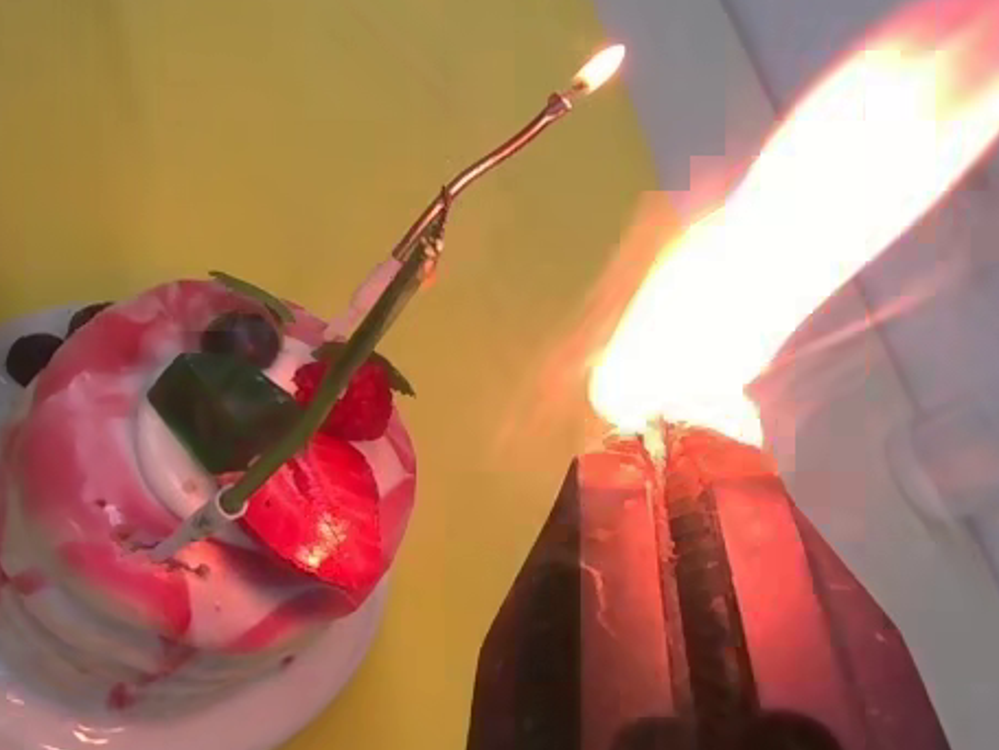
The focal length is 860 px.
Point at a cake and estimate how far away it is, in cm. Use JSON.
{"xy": [90, 476], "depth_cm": 15.7}
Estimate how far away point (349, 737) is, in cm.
22.0
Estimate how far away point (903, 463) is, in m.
0.520
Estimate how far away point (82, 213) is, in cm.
24.1
